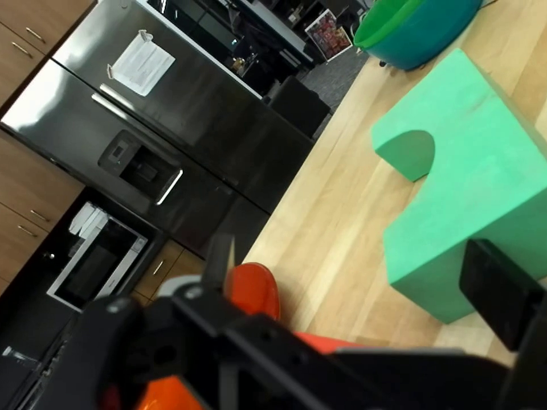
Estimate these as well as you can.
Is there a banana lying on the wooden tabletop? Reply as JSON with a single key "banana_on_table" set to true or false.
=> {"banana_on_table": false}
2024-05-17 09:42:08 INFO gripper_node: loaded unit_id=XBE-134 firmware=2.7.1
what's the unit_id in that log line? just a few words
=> XBE-134
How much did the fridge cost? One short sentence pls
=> I can't tell the fridge's price from a photo.
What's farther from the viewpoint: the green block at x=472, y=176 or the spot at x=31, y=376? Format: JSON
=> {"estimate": "spot at x=31, y=376"}
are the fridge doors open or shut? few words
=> Fridge doors are shut
